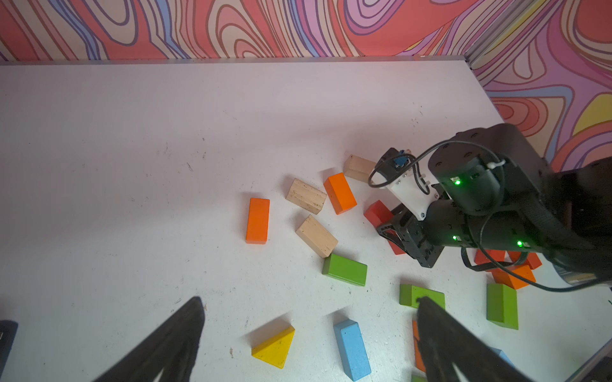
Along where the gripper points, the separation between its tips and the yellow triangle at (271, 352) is 9 cm.
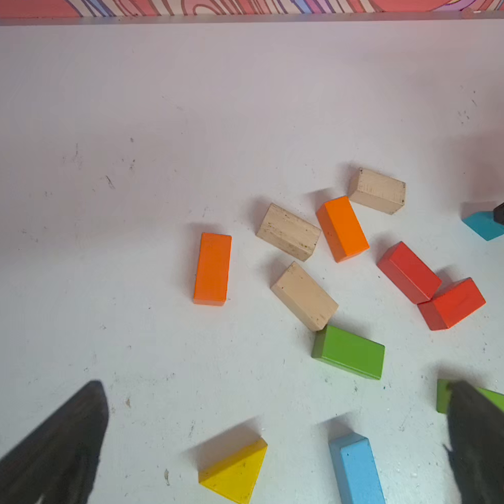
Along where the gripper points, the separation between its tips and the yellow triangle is 9 cm.
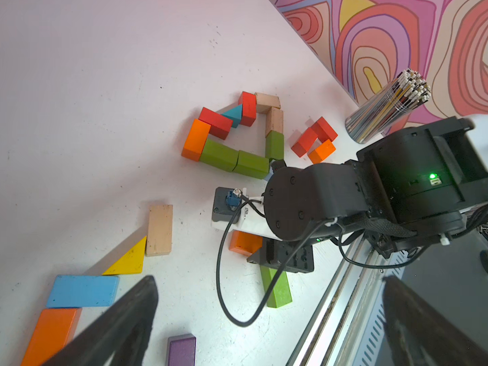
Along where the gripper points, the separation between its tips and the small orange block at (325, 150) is 40 cm.
